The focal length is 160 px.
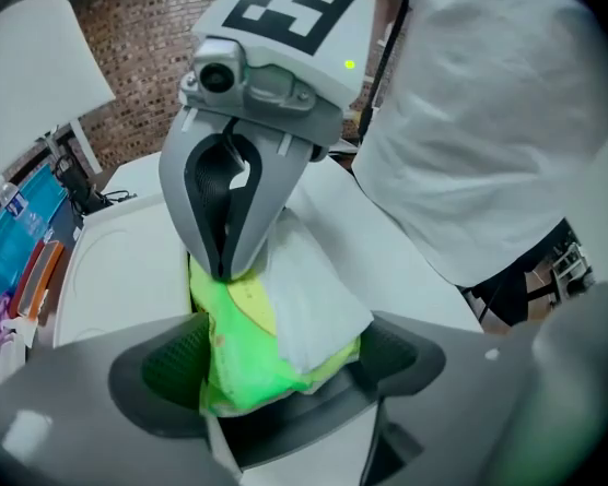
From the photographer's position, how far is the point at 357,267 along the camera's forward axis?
220 mm

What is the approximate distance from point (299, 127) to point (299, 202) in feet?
0.587

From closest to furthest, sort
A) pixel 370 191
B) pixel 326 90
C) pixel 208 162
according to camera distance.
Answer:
pixel 326 90 < pixel 208 162 < pixel 370 191

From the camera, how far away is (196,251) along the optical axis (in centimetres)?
10.7

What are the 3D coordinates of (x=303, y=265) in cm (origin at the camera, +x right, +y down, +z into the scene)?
(0.0, 1.8, 12.6)

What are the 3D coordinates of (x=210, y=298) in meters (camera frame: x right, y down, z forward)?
(-0.063, 0.039, 0.099)

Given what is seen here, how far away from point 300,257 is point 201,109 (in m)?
0.138

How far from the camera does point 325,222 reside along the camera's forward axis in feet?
0.853

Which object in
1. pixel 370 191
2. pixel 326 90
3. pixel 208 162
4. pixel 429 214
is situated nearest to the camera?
pixel 326 90

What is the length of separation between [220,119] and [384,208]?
0.293 metres

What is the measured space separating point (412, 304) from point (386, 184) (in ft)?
0.675

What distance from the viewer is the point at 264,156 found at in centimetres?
10.4

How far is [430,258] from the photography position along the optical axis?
23.7 centimetres

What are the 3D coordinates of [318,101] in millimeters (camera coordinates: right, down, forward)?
(13, -103, 97)

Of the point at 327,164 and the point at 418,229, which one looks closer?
the point at 418,229

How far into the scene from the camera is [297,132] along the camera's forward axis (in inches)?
4.03

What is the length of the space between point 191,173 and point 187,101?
6.1cm

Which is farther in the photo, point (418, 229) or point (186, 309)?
point (418, 229)

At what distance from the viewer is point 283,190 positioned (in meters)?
0.112

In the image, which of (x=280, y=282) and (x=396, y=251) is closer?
(x=280, y=282)

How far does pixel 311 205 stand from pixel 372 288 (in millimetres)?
163

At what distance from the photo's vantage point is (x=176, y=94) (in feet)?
3.284

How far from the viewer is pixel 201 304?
99 mm
